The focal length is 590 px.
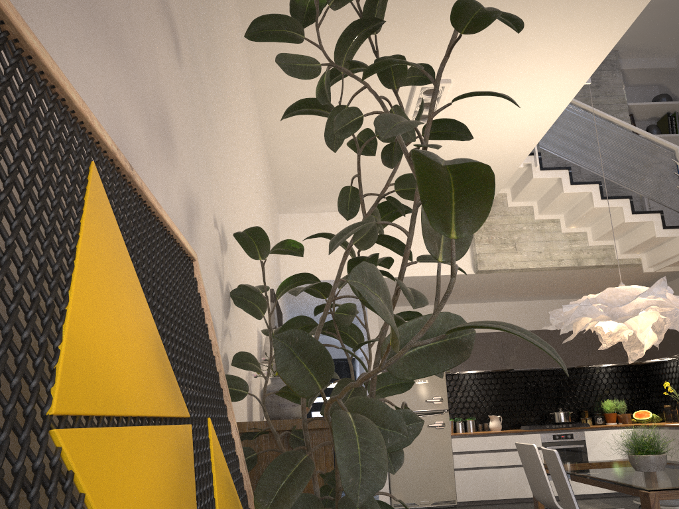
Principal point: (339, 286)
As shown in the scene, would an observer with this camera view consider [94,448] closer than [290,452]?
Yes

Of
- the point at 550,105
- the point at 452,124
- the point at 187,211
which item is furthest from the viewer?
the point at 550,105

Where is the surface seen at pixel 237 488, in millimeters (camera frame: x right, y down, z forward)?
(-221, 435, 1268)

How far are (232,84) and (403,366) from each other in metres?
2.32

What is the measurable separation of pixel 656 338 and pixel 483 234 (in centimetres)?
289

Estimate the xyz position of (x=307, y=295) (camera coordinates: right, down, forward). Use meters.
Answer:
(-0.41, 0.12, 7.55)

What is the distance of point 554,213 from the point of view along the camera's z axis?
6.77 metres

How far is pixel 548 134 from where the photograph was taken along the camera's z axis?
19.9 feet

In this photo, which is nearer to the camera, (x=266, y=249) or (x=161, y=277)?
(x=161, y=277)

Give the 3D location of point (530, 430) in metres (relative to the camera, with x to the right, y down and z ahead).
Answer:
(2.50, 1.88, 7.70)

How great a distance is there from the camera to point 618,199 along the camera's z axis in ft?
19.6

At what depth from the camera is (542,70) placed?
4.25m

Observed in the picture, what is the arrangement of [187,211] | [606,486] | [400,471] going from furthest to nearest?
1. [400,471]
2. [606,486]
3. [187,211]

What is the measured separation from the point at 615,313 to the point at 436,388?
159 inches

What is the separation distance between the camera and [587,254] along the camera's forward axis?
673 centimetres

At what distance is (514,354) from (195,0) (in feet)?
23.2

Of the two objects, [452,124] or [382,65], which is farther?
[452,124]

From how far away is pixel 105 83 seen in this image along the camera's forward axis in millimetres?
1091

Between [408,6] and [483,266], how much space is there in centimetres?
367

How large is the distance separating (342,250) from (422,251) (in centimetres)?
93

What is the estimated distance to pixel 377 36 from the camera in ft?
12.4

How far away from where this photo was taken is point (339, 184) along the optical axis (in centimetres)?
613

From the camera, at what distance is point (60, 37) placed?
0.90 meters
